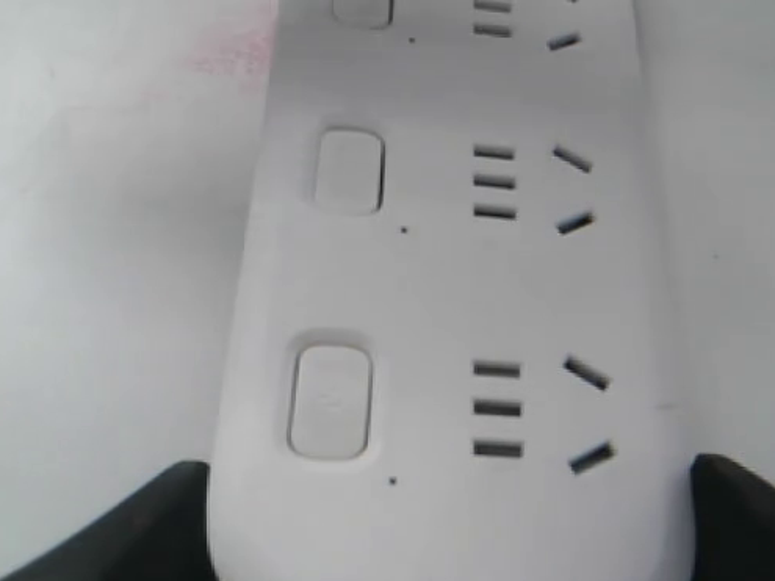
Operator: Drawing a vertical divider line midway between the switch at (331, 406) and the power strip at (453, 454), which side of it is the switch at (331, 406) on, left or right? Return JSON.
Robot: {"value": "left"}
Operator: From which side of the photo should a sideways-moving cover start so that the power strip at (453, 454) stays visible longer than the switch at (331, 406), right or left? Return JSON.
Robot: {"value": "left"}
